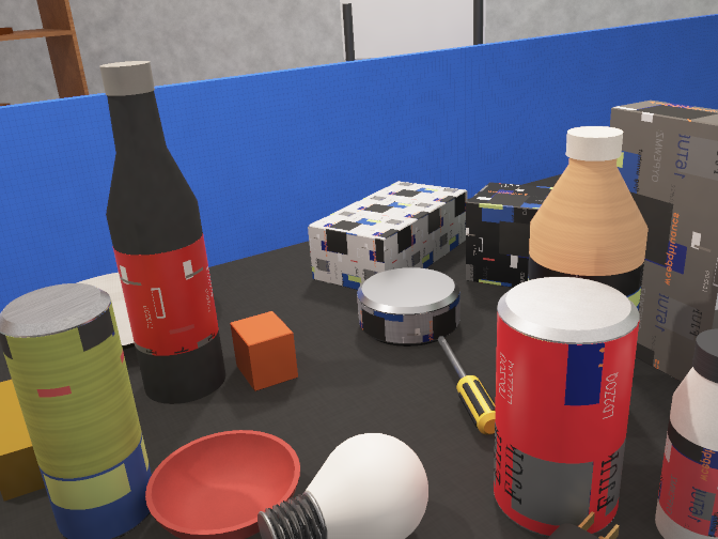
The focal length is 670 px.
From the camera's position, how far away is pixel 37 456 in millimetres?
345

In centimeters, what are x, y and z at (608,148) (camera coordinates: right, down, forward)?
(13.7, -6.6, 36.8)

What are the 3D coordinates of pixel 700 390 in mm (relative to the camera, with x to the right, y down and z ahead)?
(156, 55, 307)

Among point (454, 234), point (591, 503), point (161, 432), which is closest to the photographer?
point (591, 503)

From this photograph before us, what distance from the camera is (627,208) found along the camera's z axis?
0.377 meters

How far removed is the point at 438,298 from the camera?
1.749 feet

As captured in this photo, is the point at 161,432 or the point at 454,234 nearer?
the point at 161,432

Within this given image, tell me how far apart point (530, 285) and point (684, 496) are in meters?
0.125

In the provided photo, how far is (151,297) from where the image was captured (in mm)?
450

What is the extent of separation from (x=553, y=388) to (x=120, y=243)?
0.287m

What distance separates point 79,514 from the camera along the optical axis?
0.351 m

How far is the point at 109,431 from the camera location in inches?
13.47

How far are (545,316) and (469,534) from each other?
0.128 metres

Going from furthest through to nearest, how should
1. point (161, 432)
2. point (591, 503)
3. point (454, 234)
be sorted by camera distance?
point (454, 234) > point (161, 432) > point (591, 503)

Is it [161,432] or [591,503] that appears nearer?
[591,503]

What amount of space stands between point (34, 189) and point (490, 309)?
641 mm

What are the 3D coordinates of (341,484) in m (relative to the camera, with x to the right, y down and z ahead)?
(-0.008, 0.104, 0.326)

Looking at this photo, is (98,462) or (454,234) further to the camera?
(454,234)

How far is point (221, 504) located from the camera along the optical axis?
381 mm

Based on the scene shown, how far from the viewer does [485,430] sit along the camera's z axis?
422mm

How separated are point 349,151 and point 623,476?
0.824m

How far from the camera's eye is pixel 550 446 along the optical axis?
1.055 feet

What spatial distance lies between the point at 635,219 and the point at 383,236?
264 mm
